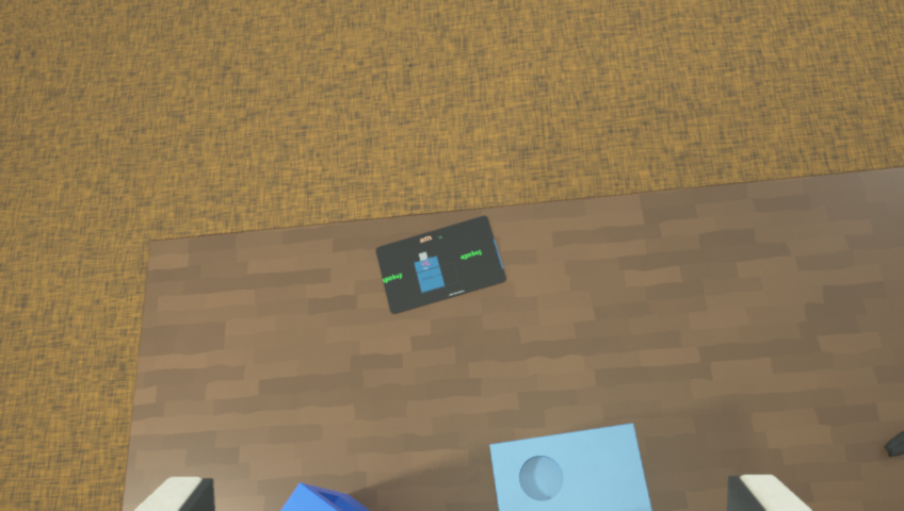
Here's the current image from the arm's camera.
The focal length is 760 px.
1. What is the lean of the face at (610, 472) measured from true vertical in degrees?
90
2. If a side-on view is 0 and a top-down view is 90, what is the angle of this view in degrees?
68
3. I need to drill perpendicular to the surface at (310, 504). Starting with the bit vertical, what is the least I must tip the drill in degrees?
0
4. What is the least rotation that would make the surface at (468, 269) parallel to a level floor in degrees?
0
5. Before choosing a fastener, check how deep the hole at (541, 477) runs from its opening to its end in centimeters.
0.7
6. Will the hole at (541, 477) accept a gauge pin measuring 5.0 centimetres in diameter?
no
